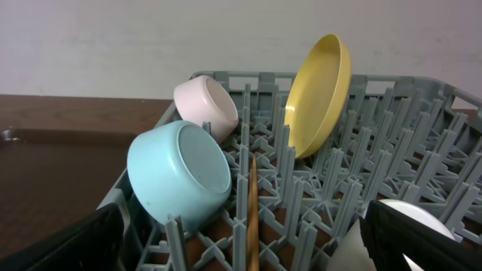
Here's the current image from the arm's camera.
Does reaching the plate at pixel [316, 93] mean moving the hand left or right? Right
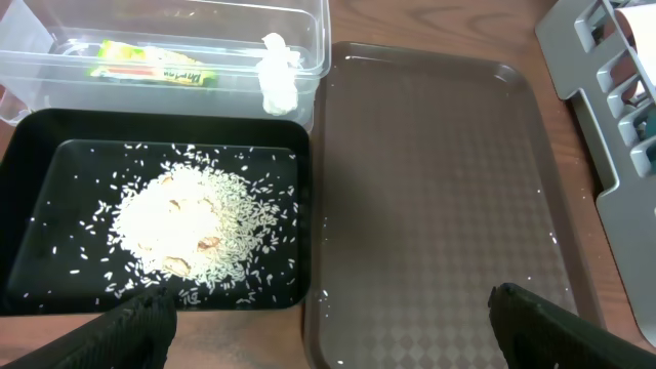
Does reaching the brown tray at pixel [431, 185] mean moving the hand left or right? Right
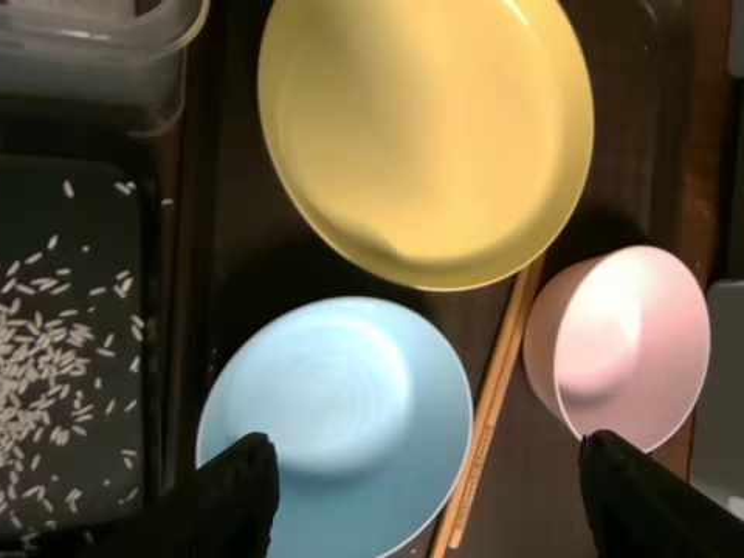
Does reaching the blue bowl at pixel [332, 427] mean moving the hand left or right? Left
